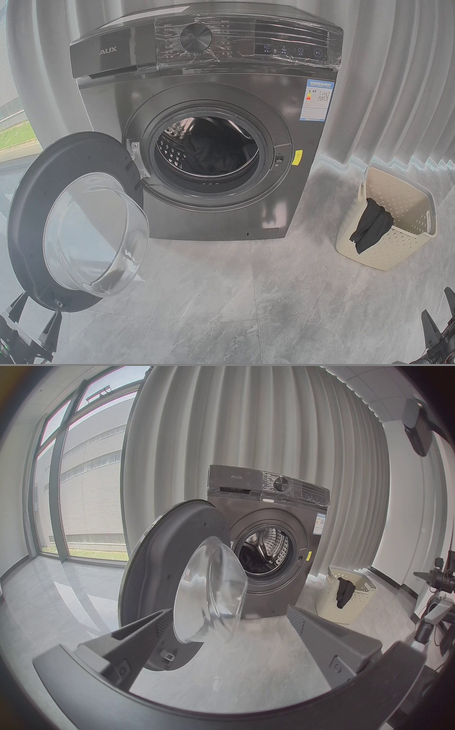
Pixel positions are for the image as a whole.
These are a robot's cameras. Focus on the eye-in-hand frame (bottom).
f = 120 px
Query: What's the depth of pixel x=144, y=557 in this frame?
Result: 0.140 meters
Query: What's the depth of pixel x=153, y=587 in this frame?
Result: 0.147 meters
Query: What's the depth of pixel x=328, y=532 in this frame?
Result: 1.033 meters
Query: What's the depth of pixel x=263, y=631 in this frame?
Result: 0.650 meters
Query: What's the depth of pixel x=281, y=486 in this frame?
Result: 0.436 meters
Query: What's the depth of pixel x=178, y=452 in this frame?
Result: 0.669 meters
